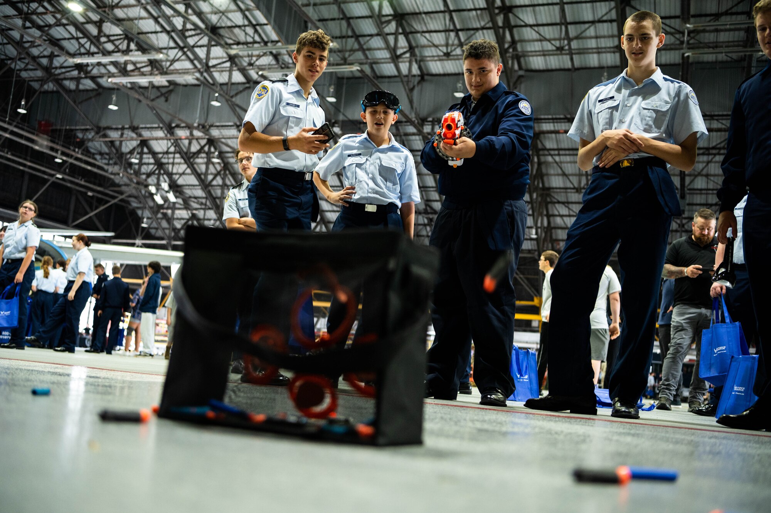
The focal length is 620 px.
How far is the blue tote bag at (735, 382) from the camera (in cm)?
354.3
